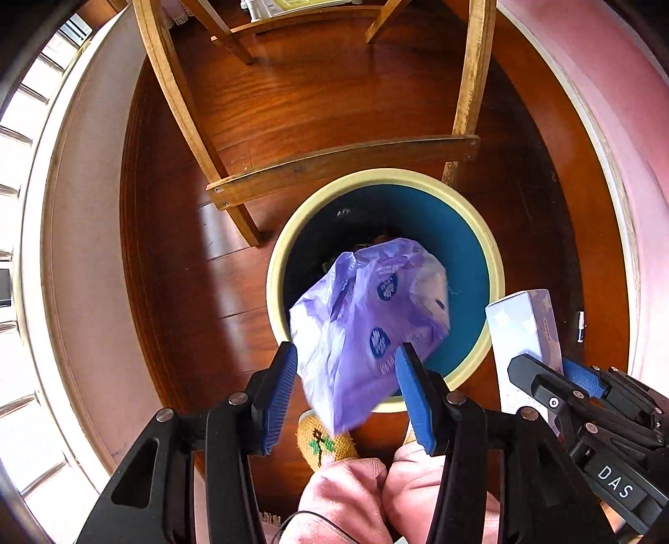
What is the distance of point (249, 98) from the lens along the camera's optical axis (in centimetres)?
48.0

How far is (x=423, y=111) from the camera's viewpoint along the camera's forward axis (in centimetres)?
50.5

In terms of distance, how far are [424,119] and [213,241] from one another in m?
0.552

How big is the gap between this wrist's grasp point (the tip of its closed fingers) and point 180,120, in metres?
0.310

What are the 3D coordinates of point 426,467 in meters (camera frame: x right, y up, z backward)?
(0.138, -0.311, -0.336)

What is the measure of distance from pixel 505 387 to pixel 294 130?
58.0cm

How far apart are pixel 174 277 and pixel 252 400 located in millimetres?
513

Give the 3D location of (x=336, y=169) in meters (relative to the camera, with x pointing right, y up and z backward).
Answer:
(-0.010, 0.149, -0.318)

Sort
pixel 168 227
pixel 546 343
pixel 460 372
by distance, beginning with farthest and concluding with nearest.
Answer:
pixel 168 227
pixel 460 372
pixel 546 343

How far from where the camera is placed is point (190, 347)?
1.532 feet

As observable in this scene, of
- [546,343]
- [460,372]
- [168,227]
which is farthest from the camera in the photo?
[168,227]

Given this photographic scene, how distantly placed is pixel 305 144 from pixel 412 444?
0.627 metres

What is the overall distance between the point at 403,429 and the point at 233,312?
43.0 centimetres

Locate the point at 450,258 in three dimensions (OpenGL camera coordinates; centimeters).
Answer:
(12.5, 2.8, -28.5)

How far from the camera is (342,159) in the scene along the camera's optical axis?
0.306 meters

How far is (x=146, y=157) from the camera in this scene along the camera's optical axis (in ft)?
1.488

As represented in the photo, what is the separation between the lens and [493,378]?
494mm

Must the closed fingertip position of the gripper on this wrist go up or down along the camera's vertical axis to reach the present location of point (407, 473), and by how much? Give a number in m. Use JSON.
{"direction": "down", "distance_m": 0.283}

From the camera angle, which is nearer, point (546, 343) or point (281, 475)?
point (546, 343)

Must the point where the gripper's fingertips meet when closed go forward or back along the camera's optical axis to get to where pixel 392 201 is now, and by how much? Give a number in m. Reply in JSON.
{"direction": "forward", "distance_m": 0.137}

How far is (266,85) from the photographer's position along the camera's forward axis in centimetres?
48.1

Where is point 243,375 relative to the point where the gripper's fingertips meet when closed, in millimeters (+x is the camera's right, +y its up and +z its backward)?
(-206, -154, -344)

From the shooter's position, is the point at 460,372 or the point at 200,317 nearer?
the point at 460,372

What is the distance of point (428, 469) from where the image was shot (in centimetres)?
33.1

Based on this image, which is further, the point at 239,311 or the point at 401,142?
the point at 239,311

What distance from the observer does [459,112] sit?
0.294 metres
